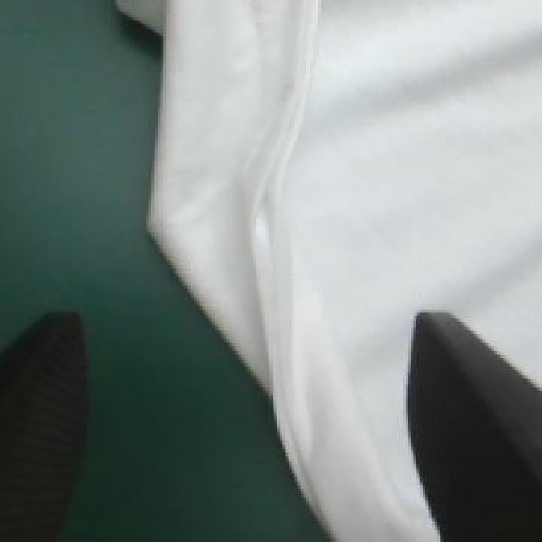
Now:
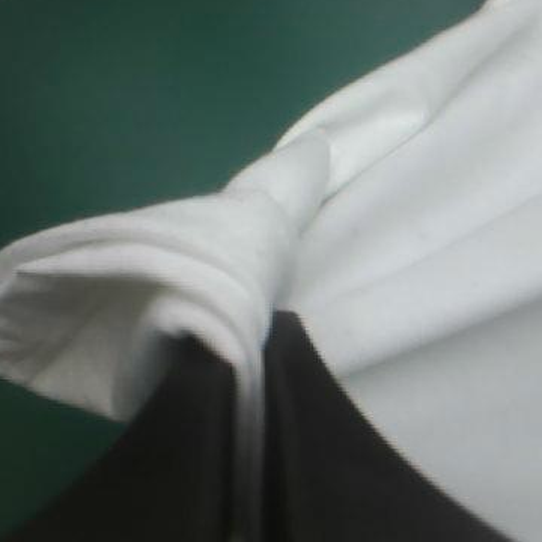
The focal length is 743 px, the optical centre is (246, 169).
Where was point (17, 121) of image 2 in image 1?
out of view
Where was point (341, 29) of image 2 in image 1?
out of view
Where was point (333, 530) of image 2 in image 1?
on the gripper
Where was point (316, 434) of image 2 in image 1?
on the gripper
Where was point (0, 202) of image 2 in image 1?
out of view
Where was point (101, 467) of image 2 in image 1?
on the gripper
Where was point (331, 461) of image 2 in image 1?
on the gripper
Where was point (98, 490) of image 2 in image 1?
on the gripper
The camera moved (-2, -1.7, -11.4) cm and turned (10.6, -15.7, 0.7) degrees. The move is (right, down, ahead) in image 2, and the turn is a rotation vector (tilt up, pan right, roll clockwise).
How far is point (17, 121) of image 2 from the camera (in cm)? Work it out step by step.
Match in image 1: out of view, so can't triangulate
Depth by eye: about 41.3 cm
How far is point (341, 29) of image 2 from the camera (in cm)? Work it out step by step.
Match in image 1: out of view, so can't triangulate
Depth by eye: about 39.6 cm
